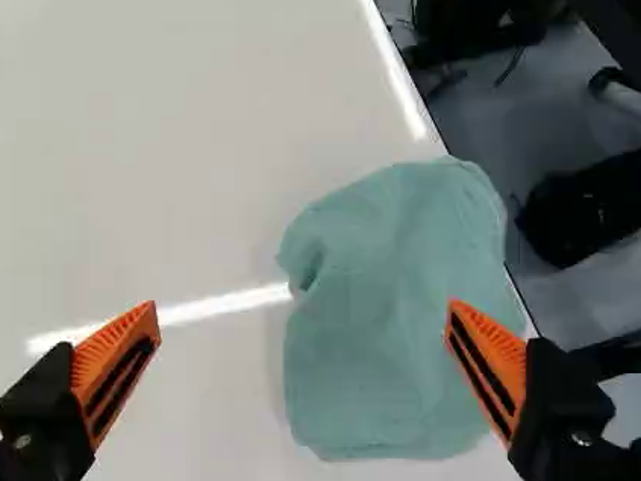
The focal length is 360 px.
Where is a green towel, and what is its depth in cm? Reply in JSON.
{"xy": [382, 308], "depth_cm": 21.1}
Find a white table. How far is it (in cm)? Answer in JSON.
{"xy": [103, 155], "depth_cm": 34.7}
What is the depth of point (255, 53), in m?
0.386
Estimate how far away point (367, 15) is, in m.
0.399
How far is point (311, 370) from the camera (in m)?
0.241
